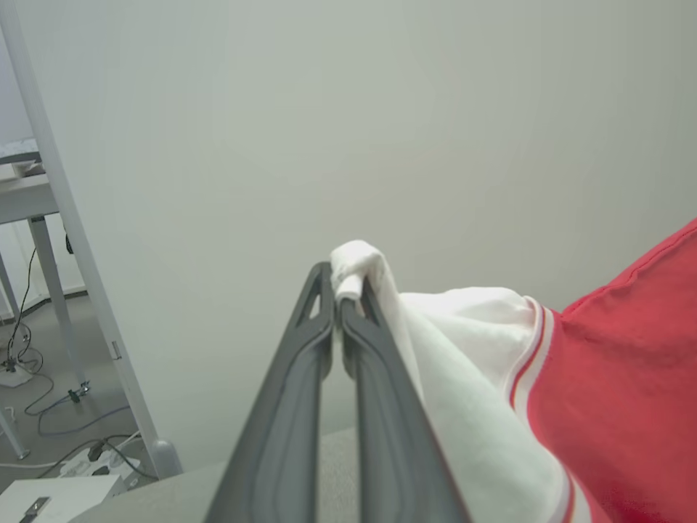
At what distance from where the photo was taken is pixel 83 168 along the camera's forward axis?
0.504 metres

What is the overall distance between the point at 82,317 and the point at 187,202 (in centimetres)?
214.4

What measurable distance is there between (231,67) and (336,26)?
16.8 centimetres

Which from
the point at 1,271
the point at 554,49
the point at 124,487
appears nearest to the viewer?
the point at 554,49

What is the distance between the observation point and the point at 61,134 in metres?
0.485

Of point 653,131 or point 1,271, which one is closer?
point 653,131

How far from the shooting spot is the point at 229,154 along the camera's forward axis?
1.748 feet

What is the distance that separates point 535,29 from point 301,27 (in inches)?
14.51

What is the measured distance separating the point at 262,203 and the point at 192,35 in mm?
262

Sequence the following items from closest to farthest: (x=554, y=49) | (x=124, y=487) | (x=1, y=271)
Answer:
(x=554, y=49) → (x=124, y=487) → (x=1, y=271)

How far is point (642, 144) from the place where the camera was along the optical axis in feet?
2.090

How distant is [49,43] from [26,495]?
870mm

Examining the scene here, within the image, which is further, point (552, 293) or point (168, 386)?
point (552, 293)

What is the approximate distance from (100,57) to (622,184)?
88.8 centimetres

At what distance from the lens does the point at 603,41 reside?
0.576 meters

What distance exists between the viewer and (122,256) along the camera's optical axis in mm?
550

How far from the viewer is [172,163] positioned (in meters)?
0.523

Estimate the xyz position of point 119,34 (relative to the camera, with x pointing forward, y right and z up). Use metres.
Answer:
(0.464, -0.331, 0.330)

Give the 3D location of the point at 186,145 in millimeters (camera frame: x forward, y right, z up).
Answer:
(520, -250, 180)

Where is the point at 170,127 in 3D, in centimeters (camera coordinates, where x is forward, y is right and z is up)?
(50.9, -27.2, 20.6)

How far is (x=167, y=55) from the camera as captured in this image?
0.482 metres

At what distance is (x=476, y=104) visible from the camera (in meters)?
0.573

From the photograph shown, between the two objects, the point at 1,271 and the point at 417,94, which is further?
the point at 1,271
